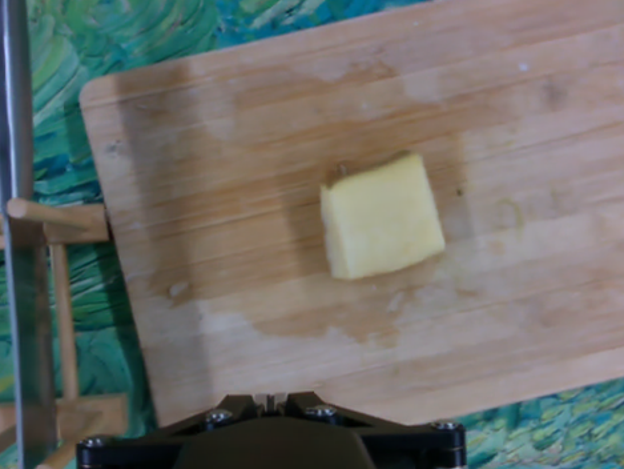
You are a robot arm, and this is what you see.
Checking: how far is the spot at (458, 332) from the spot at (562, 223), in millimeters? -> 87 mm
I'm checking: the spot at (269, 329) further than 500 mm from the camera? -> No
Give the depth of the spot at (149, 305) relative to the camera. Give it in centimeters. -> 34.3 cm
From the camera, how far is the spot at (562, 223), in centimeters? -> 35.9 cm
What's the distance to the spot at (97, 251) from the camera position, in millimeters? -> 357 mm
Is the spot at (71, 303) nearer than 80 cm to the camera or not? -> Yes
